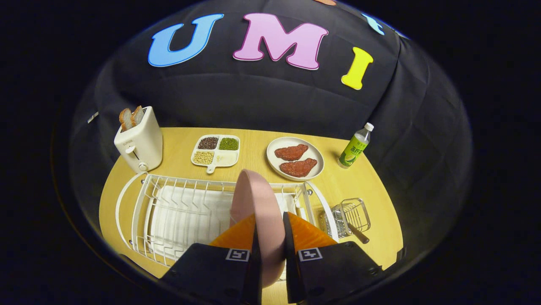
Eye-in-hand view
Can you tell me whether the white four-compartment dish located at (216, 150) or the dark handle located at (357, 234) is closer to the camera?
Looks like the dark handle.
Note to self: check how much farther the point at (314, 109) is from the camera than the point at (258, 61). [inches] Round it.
Estimated 9 in.
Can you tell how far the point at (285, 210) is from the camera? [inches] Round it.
13 in, roughly.
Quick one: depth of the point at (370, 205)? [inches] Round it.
Roughly 15 in from the viewpoint.
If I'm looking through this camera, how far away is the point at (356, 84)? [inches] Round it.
21 in or so.
